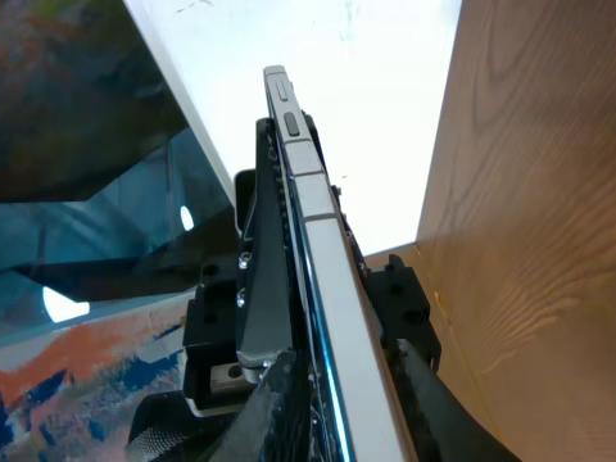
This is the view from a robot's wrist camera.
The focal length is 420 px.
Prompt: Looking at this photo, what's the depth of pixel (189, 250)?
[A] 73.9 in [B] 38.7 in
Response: B

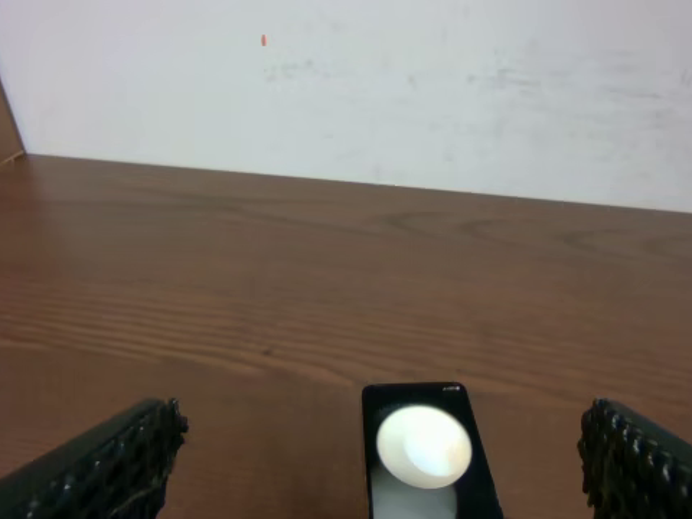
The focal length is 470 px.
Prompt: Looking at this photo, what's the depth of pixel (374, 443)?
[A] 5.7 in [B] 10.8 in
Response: B

